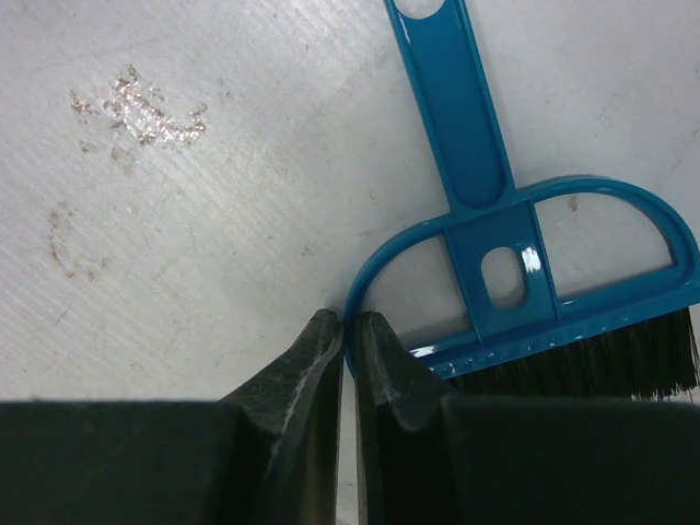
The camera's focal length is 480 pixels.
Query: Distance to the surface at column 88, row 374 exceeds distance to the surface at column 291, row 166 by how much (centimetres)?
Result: around 2.8 cm
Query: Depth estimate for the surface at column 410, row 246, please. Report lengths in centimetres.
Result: around 14.2 cm
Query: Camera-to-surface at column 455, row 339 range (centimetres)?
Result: around 15.2 cm
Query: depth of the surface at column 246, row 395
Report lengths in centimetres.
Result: around 8.2 cm
